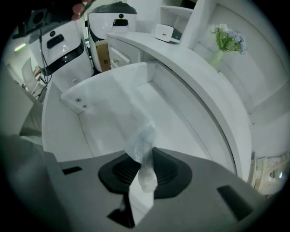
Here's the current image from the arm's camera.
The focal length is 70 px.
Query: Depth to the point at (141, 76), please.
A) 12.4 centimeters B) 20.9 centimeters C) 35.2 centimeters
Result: B
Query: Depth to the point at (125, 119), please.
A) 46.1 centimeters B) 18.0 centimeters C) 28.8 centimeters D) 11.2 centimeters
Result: B
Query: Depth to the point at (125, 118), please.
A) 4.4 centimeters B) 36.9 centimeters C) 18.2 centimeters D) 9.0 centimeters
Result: C
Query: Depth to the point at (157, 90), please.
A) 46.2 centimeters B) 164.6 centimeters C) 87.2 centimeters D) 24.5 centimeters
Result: D
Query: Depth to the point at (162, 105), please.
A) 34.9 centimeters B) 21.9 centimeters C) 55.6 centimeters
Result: B
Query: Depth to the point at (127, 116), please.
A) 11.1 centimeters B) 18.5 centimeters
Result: B
